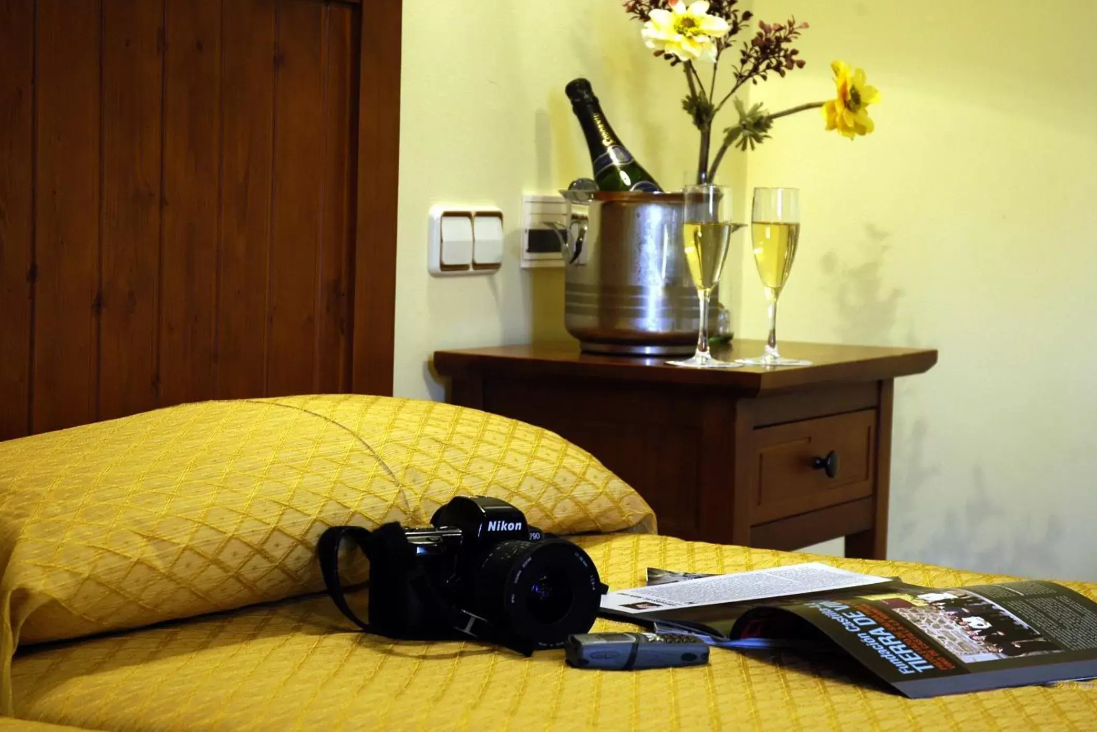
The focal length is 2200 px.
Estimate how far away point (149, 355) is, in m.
2.017
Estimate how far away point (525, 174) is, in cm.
255.5
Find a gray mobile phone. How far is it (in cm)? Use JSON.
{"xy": [634, 650], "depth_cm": 149.4}
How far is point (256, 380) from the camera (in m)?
2.136
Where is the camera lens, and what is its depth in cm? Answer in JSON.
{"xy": [540, 589], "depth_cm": 155.5}
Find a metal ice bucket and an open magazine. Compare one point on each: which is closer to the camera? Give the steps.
Metal ice bucket: pixel (628, 274), depth ≈ 236.2 cm
Open magazine: pixel (903, 623), depth ≈ 151.9 cm
Compare the depths: 151.9 < 236.2
Closer: open magazine
